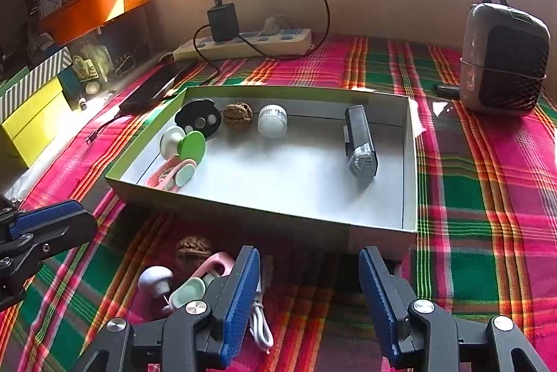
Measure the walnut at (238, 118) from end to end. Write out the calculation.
Physical span ≈ 2.7 cm
Edges: (238, 102), (238, 130)
Span in the image = 130 − 102 = 28 px
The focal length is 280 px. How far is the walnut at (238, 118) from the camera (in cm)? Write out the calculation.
Distance = focal length × physical span ÷ span in the image = 280 × 2.7 ÷ 28 = 27.0 cm
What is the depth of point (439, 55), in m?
0.411
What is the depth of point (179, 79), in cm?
38.8
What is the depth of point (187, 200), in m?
0.175
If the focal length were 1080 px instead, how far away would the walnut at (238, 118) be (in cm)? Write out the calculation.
Distance = focal length × physical span ÷ span in the image = 1080 × 2.7 ÷ 28 = 104.1 cm
